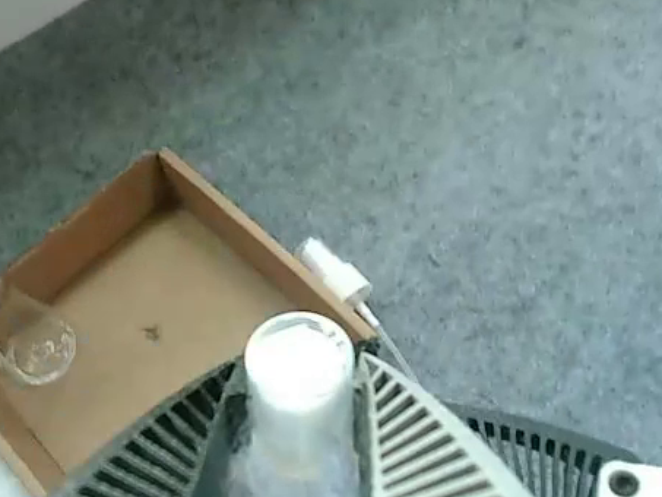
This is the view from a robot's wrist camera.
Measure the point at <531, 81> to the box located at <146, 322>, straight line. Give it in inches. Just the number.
10.3
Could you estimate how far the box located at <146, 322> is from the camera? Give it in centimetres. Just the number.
34.0
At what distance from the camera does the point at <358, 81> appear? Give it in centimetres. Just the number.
40.7
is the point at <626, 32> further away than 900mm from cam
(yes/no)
no
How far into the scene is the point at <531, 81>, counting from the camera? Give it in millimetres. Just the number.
403
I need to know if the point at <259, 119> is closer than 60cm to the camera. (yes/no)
yes
